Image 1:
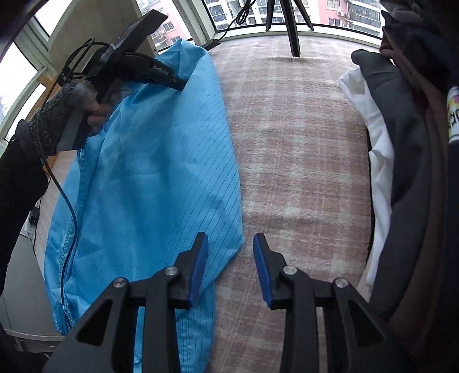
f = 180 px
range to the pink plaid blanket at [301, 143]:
7.0 inches
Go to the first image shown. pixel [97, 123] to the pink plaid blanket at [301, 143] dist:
9.2 inches
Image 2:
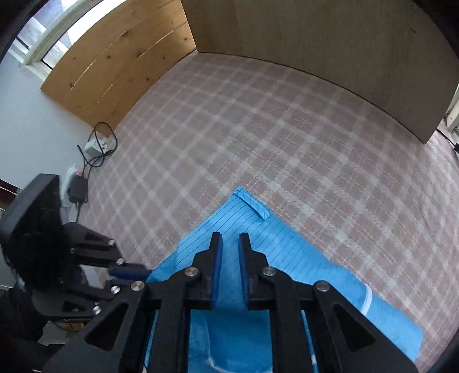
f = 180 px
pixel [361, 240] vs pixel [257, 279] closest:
pixel [257, 279]
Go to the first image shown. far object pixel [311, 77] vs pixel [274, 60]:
pixel [274, 60]
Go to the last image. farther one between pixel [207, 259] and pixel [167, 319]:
pixel [207, 259]
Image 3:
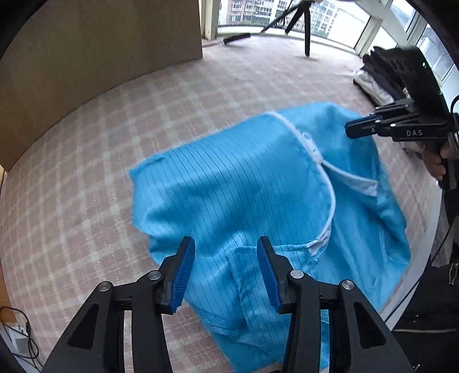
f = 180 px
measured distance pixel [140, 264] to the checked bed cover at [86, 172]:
6.2 inches
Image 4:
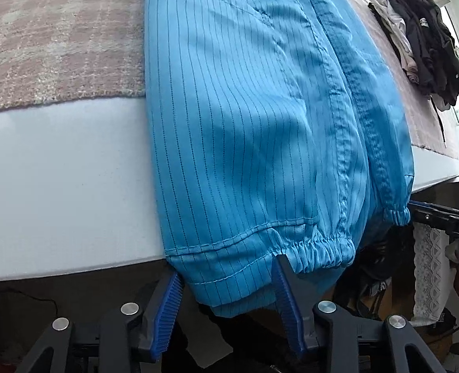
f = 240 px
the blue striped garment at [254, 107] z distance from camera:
4.5 inches
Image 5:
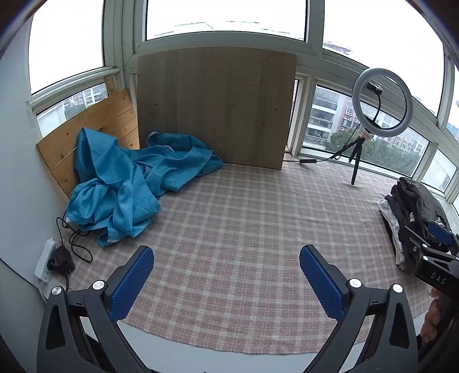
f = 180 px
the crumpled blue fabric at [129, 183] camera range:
15.4 inches
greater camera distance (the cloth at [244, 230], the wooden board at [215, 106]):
the wooden board
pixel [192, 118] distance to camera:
21.7 inches
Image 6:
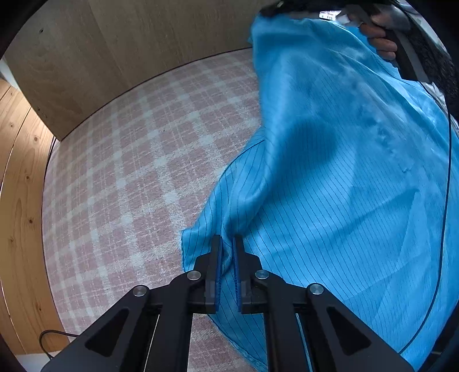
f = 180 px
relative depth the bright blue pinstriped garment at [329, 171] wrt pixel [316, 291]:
3.6 inches
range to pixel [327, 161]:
6.1 inches
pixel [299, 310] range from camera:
2.4 inches
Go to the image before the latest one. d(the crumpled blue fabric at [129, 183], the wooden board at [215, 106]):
13.8 inches
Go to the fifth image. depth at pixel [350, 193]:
21.1 inches
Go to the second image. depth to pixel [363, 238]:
7.4 inches
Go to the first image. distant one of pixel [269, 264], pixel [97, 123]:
pixel [97, 123]
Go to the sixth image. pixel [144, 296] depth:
2.4 inches
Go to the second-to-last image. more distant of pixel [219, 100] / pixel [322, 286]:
pixel [219, 100]
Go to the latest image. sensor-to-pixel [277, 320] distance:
2.0 inches
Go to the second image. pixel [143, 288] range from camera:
2.6 inches
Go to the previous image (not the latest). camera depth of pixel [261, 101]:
19.4 inches
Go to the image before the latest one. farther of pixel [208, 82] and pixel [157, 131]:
pixel [157, 131]
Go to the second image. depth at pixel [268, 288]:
2.7 inches
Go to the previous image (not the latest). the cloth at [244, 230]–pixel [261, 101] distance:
15.3 inches
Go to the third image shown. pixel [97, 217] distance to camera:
7.0 inches
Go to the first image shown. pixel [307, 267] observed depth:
5.1 inches
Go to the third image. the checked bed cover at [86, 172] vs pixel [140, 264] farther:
the checked bed cover at [86, 172]
